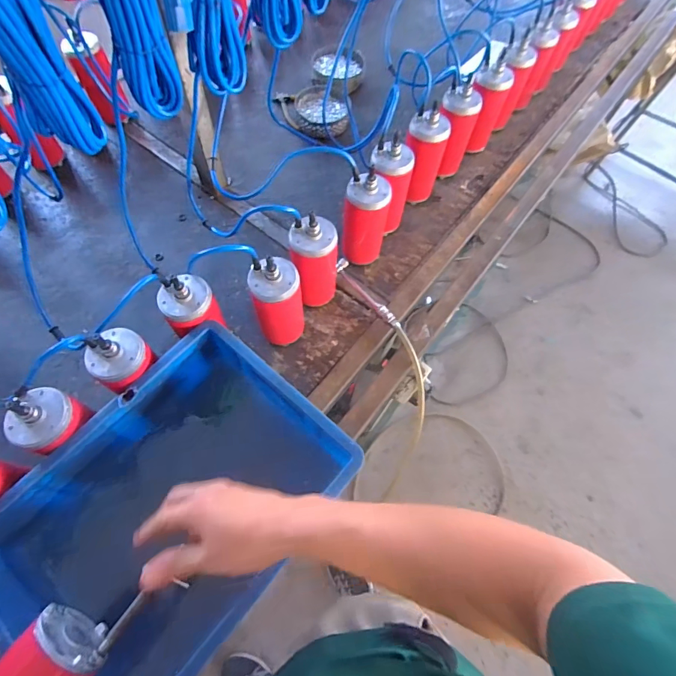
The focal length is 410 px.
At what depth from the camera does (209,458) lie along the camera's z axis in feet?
2.423

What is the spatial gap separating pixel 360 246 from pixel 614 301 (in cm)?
138.8

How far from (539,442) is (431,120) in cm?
113.8

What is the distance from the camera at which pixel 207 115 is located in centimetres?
69.0

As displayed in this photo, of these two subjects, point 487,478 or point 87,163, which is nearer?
point 87,163

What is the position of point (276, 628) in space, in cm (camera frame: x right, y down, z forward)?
(-17.9, 82.1, 119.3)

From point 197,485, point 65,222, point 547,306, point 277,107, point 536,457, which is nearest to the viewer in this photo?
point 197,485

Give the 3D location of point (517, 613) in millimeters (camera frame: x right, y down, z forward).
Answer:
(140, 215, 336)

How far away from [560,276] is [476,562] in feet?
5.306

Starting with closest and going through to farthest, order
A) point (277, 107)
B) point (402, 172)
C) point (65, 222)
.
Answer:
1. point (402, 172)
2. point (65, 222)
3. point (277, 107)

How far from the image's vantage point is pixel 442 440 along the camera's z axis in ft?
4.692

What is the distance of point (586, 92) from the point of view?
1064 mm

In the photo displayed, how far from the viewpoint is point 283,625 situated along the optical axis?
1.200 meters

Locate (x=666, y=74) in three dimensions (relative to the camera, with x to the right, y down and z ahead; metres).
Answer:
(1.334, -1.075, 1.661)

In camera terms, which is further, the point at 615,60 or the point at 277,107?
the point at 615,60

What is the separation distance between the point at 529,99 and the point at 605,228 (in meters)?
1.220

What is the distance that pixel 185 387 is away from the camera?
62.3 centimetres

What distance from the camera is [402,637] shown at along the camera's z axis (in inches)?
18.65

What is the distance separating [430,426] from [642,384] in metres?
0.777

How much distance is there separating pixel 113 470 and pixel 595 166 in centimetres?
225.2

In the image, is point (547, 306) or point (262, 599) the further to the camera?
point (547, 306)

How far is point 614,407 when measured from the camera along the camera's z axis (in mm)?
1475

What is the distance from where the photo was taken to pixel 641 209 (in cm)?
184.5
